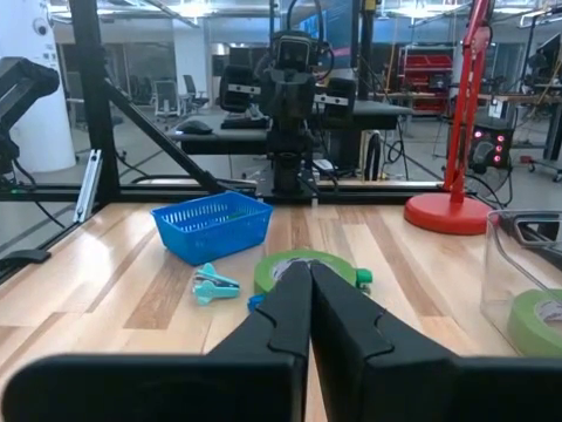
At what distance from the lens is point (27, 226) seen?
280.0 cm

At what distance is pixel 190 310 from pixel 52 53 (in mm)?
3955

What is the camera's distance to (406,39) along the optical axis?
426.4 cm

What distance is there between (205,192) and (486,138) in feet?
12.779

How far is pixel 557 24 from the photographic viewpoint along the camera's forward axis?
4142 mm

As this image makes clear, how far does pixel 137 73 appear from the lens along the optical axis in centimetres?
430.1

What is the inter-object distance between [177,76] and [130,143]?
37.05 inches

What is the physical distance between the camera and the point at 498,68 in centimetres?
456.4

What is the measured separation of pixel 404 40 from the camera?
14.001ft

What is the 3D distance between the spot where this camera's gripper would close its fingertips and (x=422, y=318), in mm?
343

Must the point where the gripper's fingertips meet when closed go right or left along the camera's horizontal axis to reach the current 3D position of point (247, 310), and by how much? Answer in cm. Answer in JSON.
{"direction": "left", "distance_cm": 4.6}

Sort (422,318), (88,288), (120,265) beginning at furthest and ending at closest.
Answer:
(120,265) > (88,288) > (422,318)

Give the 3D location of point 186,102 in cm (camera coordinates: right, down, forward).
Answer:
(-107.6, -123.4, 433.0)

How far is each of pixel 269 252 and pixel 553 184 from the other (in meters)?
4.214

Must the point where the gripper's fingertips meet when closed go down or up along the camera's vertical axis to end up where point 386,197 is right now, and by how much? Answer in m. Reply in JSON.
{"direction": "up", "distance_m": 0.046}

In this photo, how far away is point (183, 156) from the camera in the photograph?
0.730 metres

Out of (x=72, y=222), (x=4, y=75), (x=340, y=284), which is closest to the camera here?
(x=340, y=284)

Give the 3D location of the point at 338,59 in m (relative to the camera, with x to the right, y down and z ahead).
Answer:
(0.158, -0.415, 1.046)

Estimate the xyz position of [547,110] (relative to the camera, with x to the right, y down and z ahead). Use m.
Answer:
(3.233, -1.215, 4.641)

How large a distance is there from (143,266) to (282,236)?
216mm

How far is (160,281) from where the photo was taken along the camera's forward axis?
0.472 metres

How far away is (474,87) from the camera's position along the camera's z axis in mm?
606

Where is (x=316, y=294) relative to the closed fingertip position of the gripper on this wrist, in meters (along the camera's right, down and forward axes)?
(-0.001, 0.000, -0.023)

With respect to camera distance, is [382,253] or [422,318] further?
[382,253]

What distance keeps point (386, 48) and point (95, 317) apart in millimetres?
4471

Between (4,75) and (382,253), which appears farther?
(4,75)
